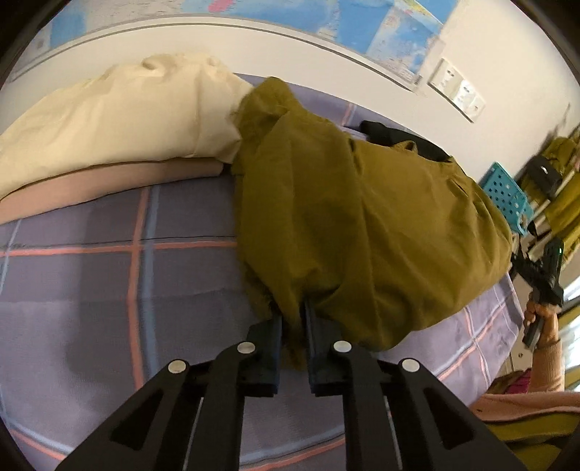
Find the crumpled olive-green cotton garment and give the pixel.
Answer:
(369, 225)

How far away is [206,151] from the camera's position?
16.2 cm

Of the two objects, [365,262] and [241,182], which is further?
[241,182]

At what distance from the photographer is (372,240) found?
15.0cm

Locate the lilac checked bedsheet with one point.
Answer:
(108,268)

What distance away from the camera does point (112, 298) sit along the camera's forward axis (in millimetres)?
107

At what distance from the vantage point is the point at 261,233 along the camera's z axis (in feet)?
0.41

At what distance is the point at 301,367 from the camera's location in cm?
11.9

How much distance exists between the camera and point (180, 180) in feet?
0.59

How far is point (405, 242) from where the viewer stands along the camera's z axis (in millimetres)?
157

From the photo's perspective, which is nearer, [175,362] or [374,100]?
[175,362]

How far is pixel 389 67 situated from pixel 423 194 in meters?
0.32

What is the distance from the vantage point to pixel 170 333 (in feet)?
0.37

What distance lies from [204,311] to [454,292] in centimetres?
19.0

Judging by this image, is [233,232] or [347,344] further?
[233,232]

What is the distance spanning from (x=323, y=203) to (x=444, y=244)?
0.14m

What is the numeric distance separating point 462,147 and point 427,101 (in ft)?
0.84

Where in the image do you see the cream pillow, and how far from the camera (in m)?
(120, 120), 0.118 m

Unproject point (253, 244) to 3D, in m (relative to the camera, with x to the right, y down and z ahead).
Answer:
(-0.021, 0.001, 0.128)

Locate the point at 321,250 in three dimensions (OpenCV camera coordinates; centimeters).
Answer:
(1.8, 0.4, 12.4)
